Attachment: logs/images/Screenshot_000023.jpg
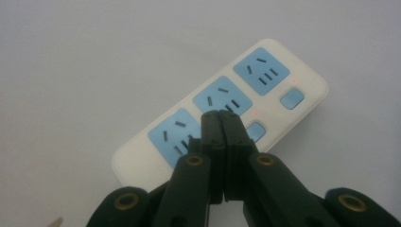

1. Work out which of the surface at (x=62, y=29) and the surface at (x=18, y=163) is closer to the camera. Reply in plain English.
I'd say the surface at (x=18, y=163).
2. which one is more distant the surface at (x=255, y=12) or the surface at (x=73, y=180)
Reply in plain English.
the surface at (x=255, y=12)
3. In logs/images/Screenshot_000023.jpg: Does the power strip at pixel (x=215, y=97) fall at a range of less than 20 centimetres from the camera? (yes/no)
yes
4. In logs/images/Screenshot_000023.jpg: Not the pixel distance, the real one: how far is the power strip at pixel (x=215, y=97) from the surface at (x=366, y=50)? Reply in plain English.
Approximately 16.7 centimetres.
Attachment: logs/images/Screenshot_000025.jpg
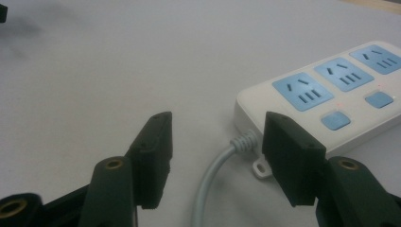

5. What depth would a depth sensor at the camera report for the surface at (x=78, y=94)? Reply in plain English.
Around 20.8 centimetres.
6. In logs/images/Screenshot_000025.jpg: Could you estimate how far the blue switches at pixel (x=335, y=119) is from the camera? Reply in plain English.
It's about 13.8 centimetres away.
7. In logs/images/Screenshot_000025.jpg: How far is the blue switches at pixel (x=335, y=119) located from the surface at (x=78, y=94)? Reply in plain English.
It's about 22.6 centimetres.
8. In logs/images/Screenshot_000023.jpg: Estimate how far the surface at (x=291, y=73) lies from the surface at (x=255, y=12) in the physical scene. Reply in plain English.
Approximately 10.1 centimetres.
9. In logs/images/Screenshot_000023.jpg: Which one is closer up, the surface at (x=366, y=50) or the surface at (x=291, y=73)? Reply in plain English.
Going with the surface at (x=291, y=73).
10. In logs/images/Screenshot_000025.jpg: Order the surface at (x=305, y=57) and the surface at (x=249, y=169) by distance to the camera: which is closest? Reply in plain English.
the surface at (x=249, y=169)
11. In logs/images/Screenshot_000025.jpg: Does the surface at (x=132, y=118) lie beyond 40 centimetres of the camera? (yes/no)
no
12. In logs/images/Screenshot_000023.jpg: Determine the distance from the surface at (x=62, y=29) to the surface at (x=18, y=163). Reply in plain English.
About 14.5 centimetres, straight-line.
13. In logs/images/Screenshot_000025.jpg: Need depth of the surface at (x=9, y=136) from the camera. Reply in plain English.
I'd estimate 17.9 centimetres.
